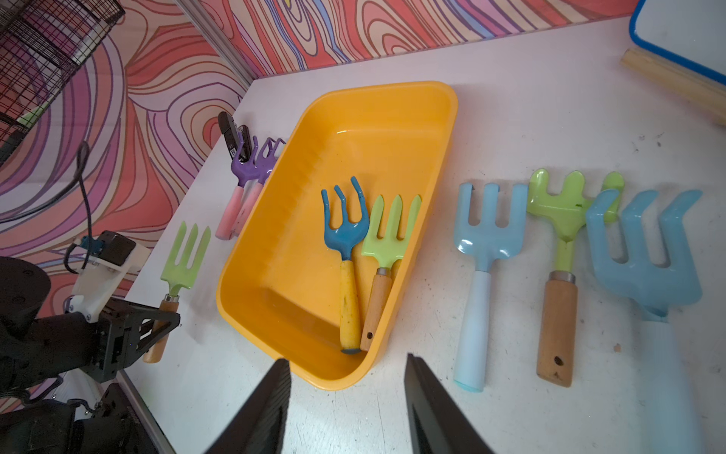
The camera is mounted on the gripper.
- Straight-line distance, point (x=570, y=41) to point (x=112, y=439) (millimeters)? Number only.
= 847
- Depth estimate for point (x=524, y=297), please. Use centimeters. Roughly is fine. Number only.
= 25
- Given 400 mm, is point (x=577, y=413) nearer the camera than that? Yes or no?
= yes
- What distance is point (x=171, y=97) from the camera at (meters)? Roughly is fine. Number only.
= 0.64
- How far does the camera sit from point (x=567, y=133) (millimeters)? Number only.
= 296
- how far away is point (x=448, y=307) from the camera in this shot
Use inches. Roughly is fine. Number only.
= 11
